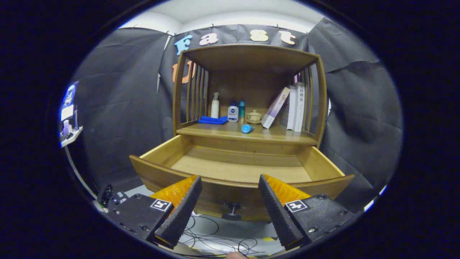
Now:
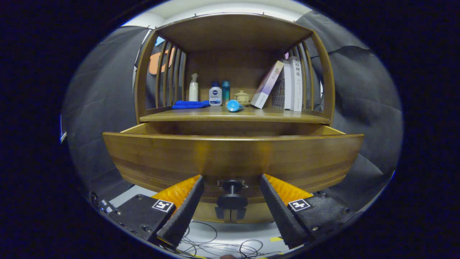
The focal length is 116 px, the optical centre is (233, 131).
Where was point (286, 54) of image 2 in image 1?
[295, 76]
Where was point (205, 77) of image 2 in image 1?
[225, 95]
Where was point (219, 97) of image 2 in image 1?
[236, 115]
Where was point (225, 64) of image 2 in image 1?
[242, 85]
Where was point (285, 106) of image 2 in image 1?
[288, 127]
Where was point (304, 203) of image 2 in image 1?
on the gripper
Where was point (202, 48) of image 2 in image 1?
[223, 69]
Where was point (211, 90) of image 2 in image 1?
[230, 108]
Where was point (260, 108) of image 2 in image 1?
[267, 128]
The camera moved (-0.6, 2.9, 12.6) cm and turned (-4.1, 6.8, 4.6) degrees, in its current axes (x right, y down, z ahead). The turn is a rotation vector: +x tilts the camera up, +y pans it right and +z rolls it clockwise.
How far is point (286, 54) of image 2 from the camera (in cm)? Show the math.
In image 1: (295, 76)
Lens distortion: too large to triangulate
Depth by eye ≈ 41.2 cm
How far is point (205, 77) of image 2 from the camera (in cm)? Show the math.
In image 1: (225, 95)
Lens distortion: too large to triangulate
Depth by eye ≈ 52.0 cm
